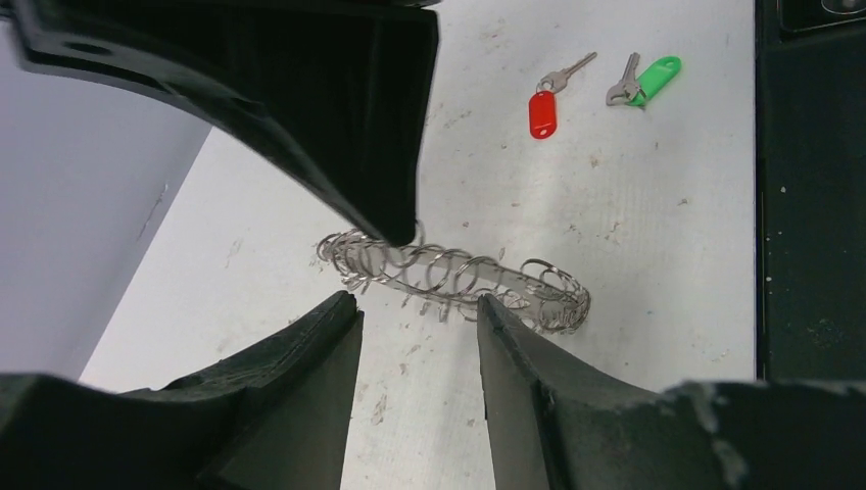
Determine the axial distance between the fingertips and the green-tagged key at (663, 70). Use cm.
23.1 cm

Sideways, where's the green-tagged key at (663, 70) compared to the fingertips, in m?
Right: 0.176 m

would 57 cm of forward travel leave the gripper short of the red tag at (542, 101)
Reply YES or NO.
NO

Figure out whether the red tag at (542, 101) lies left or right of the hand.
Right

